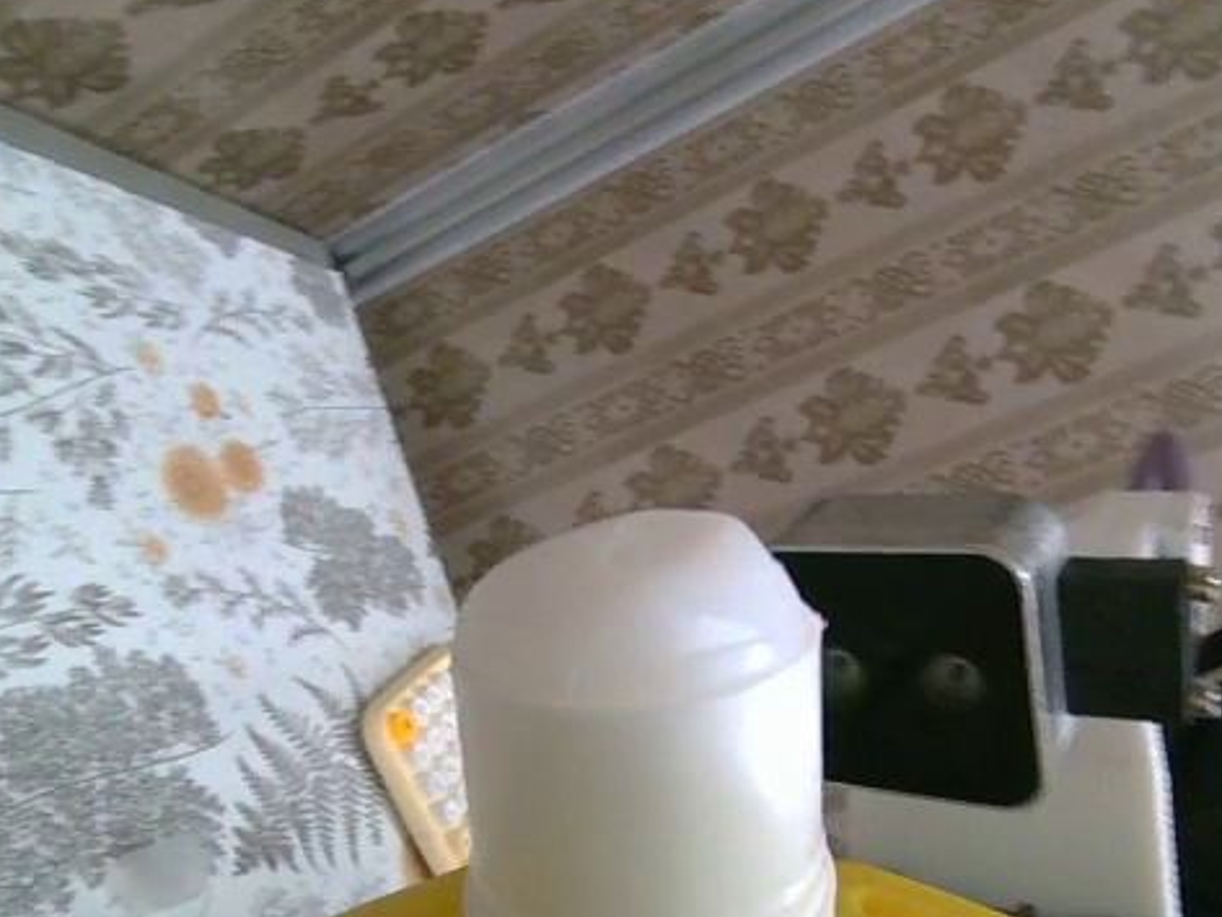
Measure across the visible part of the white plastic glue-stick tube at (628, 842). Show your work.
Real span ≈ 2.1 cm
Edge pixels: (472, 850), (821, 833)
Span in the image = √((821 − 472)² + (850 − 833)²) = 349 px
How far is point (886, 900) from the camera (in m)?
0.081
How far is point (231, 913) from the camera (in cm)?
42.5
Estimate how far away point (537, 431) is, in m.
0.749
